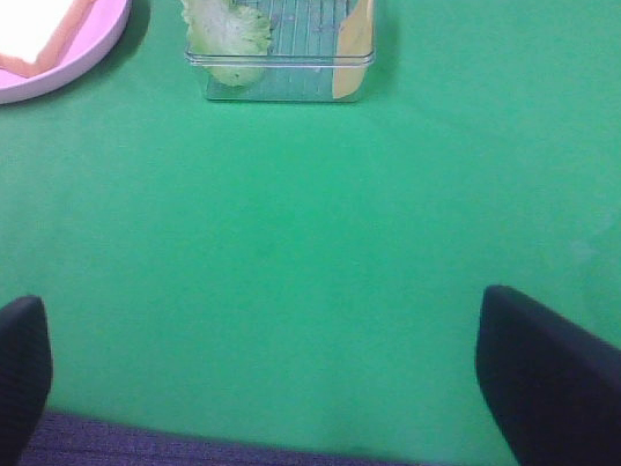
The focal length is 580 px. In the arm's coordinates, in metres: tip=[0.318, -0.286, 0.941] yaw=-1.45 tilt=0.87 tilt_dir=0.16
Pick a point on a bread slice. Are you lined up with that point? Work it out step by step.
Bread slice: pixel (7, 20)
Where the gripper would land if lowered vertically: (265, 433)
Error right in the picture ≈ -0.202 m
Error up in the picture ≈ 0.305 m
Picture right, in the arm's axes = (cos(yaw), sin(yaw)) = (cos(-1.45), sin(-1.45)) = (0.121, -0.993)
Picture up, in the arm's axes = (-sin(yaw), cos(yaw)) = (0.993, 0.121)
Move = error right × picture right + error up × picture up = -0.202 × (0.121, -0.993) + 0.305 × (0.993, 0.121) = (0.278, 0.237) m
Goal = tip + move = (0.318, -0.286) + (0.278, 0.237) = (0.596, -0.049) m
Length of the move = √(0.278² + 0.237²) = 0.365 m
Lined up (within 0.02 m)? 0.365 ≥ 0.02, so no
